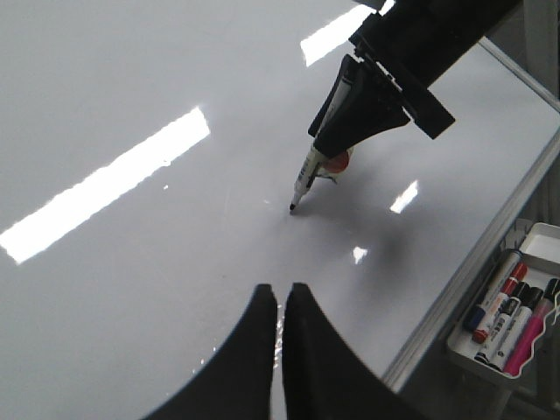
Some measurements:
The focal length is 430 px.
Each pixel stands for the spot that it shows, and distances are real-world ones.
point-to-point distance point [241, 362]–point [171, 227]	30.0 cm
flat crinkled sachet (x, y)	no flat crinkled sachet in this image
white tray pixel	[544, 241]
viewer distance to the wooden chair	not in frame
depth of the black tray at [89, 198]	not visible
